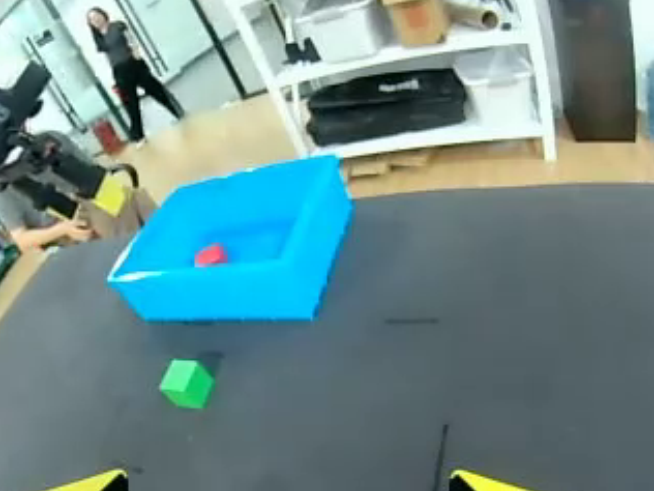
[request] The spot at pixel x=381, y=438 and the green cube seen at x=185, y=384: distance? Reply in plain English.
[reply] The distance from the spot at pixel x=381, y=438 to the green cube seen at x=185, y=384 is 0.168m.
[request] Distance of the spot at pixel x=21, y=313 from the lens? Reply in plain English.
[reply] The spot at pixel x=21, y=313 appears at a camera distance of 0.634m.
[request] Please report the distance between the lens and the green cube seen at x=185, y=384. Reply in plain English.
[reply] Seen from the camera, the green cube seen at x=185, y=384 lies at a depth of 0.335m.
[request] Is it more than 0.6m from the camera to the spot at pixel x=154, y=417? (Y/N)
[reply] N
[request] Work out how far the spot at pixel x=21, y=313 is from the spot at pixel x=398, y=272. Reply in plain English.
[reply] The distance from the spot at pixel x=21, y=313 to the spot at pixel x=398, y=272 is 0.653m.
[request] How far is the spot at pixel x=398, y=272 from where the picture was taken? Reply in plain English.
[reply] In camera coordinates, the spot at pixel x=398, y=272 has a depth of 0.395m.
